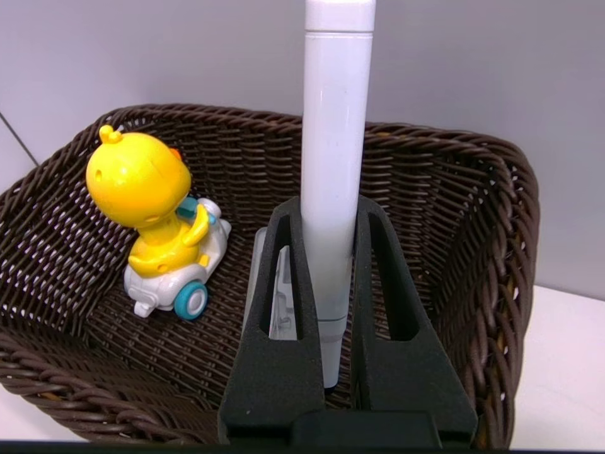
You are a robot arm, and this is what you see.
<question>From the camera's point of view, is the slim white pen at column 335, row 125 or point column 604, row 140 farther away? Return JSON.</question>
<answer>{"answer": "point column 604, row 140"}</answer>
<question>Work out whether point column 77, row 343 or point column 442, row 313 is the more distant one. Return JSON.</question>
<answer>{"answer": "point column 77, row 343"}</answer>
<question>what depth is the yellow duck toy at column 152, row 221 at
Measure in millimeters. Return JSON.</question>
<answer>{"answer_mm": 234}</answer>
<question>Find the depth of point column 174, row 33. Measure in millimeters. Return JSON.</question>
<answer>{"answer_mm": 264}</answer>
